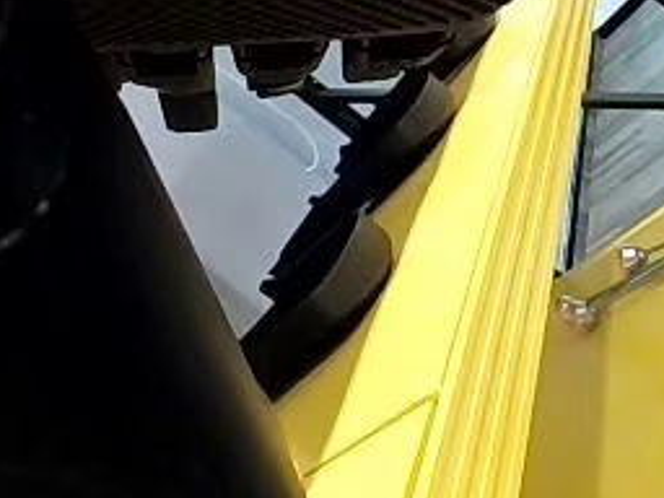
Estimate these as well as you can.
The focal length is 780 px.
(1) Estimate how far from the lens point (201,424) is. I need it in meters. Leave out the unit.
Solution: 0.06
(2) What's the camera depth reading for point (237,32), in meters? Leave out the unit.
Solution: 0.07
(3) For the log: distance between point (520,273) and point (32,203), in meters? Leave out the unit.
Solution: 0.46
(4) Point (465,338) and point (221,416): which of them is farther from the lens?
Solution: point (465,338)
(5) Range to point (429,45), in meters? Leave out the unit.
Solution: 0.09
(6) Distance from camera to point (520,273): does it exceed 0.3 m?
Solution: yes
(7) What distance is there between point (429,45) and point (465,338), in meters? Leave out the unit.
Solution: 0.35
